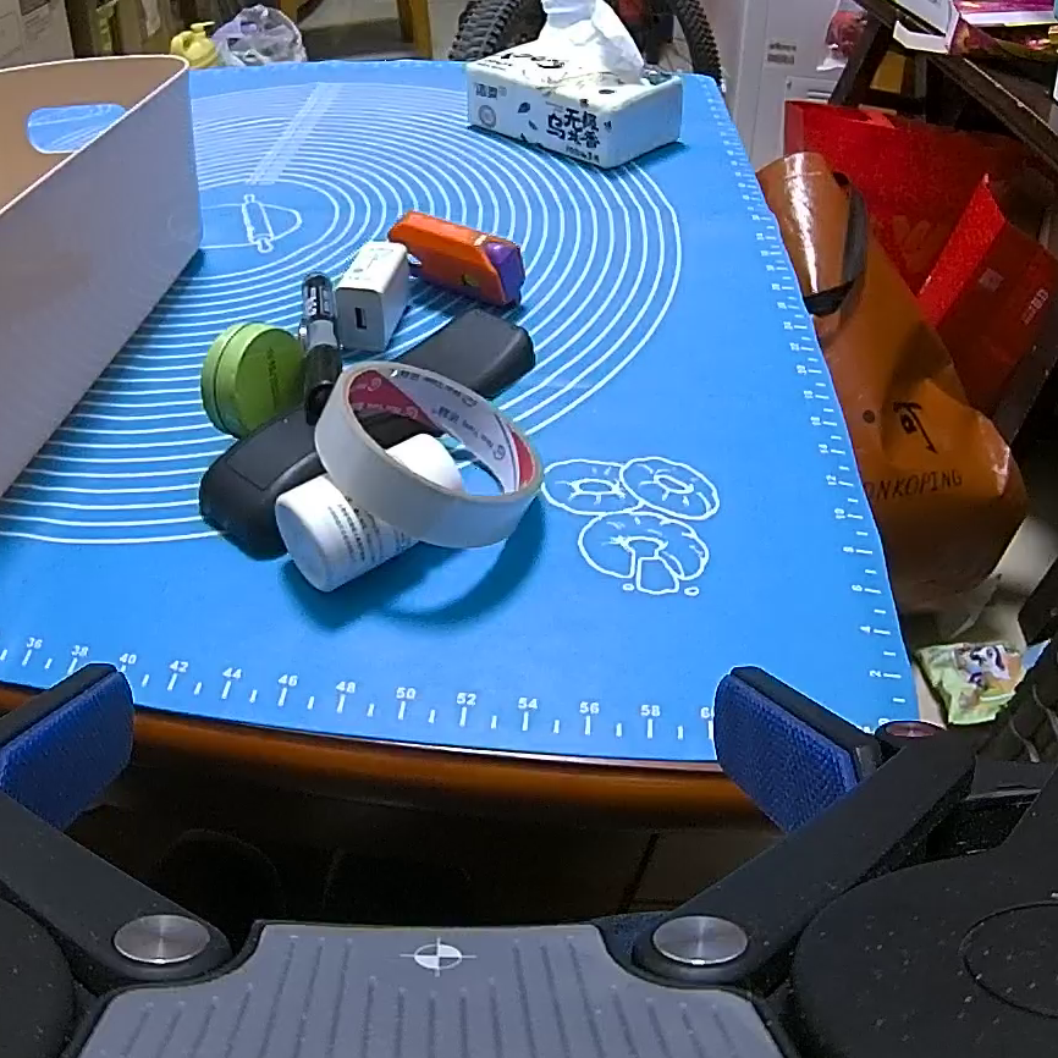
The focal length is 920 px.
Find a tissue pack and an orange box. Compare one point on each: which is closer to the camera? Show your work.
Tissue pack: at (576, 103), depth ~ 57.1 cm
Orange box: at (456, 255), depth ~ 44.0 cm
Comparison: 44.0 < 57.1
Answer: orange box
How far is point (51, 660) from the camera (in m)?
0.300
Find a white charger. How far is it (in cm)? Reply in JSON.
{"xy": [370, 310], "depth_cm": 42.1}
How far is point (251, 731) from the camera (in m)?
0.281
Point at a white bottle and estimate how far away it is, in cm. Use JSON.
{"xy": [346, 530], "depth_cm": 30.2}
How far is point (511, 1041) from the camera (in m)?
0.048
